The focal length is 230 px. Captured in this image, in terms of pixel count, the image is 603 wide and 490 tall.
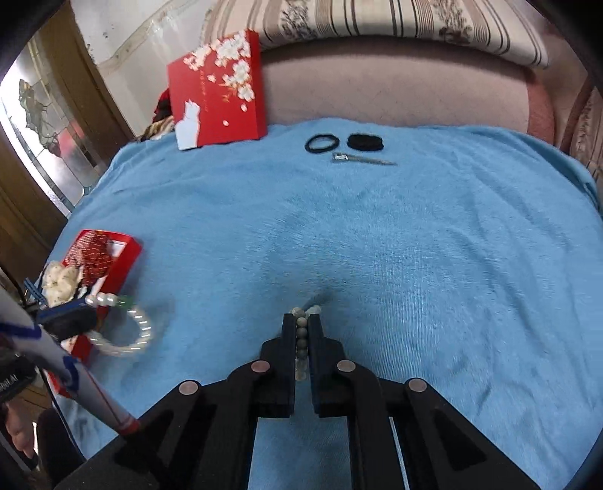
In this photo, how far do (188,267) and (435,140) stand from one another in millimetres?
385

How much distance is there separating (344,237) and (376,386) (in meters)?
0.157

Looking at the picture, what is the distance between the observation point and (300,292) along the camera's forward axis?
7.48 inches

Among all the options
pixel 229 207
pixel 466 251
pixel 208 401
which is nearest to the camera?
pixel 208 401

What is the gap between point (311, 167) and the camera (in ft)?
0.917

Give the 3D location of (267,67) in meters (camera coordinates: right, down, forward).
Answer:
(-0.063, -0.399, 0.353)

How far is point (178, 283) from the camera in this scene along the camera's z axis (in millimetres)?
227

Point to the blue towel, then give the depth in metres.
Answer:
(415,245), 0.185 metres

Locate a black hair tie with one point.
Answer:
(322, 144)

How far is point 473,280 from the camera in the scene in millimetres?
150

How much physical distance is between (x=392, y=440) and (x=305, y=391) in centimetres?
11.1

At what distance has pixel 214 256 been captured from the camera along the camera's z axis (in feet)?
0.767

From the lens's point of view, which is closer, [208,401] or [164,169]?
[208,401]

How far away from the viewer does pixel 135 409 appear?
0.149 meters

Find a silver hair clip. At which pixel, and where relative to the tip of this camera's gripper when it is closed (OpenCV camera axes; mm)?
(362, 159), offset (82, -165, 140)

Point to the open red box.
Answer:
(117, 255)

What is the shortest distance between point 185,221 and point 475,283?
1.093 ft

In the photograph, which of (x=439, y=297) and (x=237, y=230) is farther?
(x=237, y=230)

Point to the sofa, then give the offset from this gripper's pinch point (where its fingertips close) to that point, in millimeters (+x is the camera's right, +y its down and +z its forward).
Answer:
(396,87), offset (177, -348, 173)

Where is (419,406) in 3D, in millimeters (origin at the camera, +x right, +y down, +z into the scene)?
(38, 45, 54)

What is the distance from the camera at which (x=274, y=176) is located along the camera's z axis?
0.940 ft

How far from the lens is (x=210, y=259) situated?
0.232 meters
